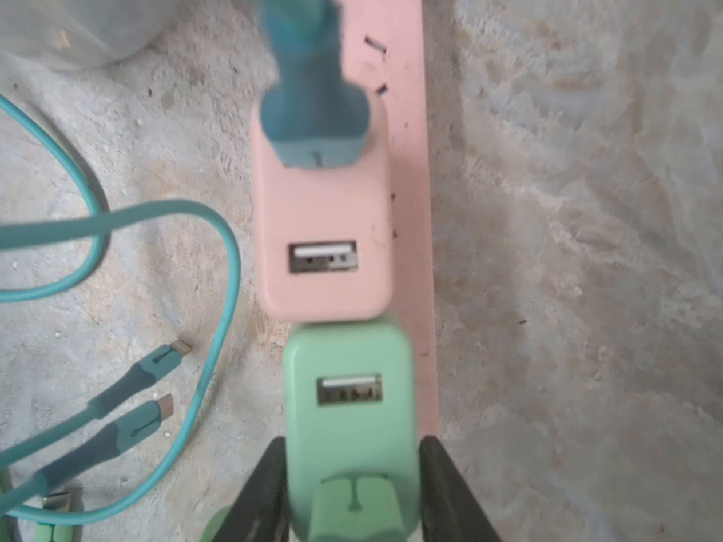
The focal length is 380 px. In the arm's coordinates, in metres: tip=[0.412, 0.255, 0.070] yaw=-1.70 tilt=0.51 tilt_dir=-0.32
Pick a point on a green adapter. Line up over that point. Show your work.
Green adapter: pixel (350, 393)
Spot straight below the gripper: (355, 454)
Gap right in the picture ≈ -0.003 m
Gap up in the picture ≈ 0.021 m
Picture right, in the arm's axes = (cos(yaw), sin(yaw)) = (cos(-1.70), sin(-1.70)) = (-0.129, -0.992)
Picture up, in the arm's axes = (-sin(yaw), cos(yaw)) = (0.992, -0.129)
Move = gap right × picture right + gap up × picture up = -0.003 × (-0.129, -0.992) + 0.021 × (0.992, -0.129) = (0.021, 0.000) m
New position = tip + move = (0.412, 0.255) + (0.021, 0.000) = (0.433, 0.255) m
Distance to move = √(0.021² + 0.000²) = 0.021 m
Lined up before the move (within 0.02 m)? 0.021 ≥ 0.02, so no
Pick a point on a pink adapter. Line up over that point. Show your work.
Pink adapter: pixel (322, 227)
Spot straight below the gripper: (355, 454)
Gap right in the picture ≈ -0.009 m
Gap up in the picture ≈ 0.050 m
Picture right, in the arm's axes = (cos(yaw), sin(yaw)) = (cos(-1.70), sin(-1.70)) = (-0.129, -0.992)
Picture up, in the arm's axes = (-sin(yaw), cos(yaw)) = (0.992, -0.129)
Move = gap right × picture right + gap up × picture up = -0.009 × (-0.129, -0.992) + 0.050 × (0.992, -0.129) = (0.051, 0.002) m
New position = tip + move = (0.412, 0.255) + (0.051, 0.002) = (0.463, 0.257) m
Distance to move = √(0.051² + 0.002²) = 0.051 m
Lined up before the move (within 0.02 m)? 0.051 ≥ 0.02, so no
